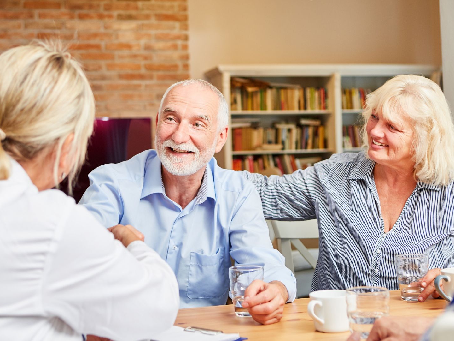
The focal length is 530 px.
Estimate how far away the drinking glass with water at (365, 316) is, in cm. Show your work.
Edges: (364, 286), (364, 339)
True size ≈ 11.3 cm
Apparent size = 339 - 286 = 53 px
Distance = focal length * true size / apparent size = 530 * 11.3 / 53 = 113.0 cm
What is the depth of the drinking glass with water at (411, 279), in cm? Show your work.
Edges: (412, 253), (412, 301)
True size ≈ 12.9 cm
Apparent size = 301 - 253 = 48 px
Distance = focal length * true size / apparent size = 530 * 12.9 / 48 = 142.4 cm
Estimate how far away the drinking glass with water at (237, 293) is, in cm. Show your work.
Edges: (246, 265), (246, 316)
True size ≈ 12.9 cm
Apparent size = 316 - 265 = 51 px
Distance = focal length * true size / apparent size = 530 * 12.9 / 51 = 134.1 cm
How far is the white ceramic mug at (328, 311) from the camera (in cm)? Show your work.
Edges: (328, 289), (328, 332)
True size ≈ 9.5 cm
Apparent size = 332 - 289 = 43 px
Distance = focal length * true size / apparent size = 530 * 9.5 / 43 = 117.1 cm
